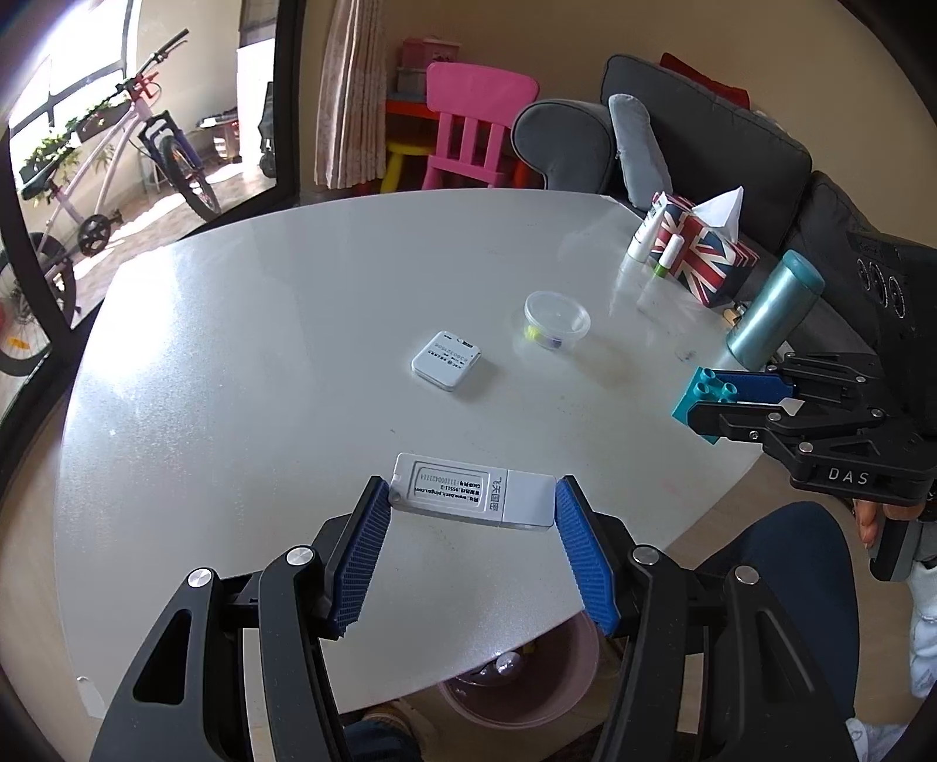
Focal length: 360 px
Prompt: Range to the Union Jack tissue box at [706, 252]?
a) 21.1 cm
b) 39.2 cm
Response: b) 39.2 cm

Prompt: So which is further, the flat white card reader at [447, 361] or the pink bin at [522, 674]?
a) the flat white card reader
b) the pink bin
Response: b) the pink bin

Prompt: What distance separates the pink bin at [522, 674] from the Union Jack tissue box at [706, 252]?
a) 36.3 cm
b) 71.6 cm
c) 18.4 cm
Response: b) 71.6 cm

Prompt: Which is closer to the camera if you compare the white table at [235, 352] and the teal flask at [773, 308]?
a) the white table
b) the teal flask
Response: a) the white table

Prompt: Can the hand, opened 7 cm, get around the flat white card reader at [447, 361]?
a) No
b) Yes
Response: b) Yes

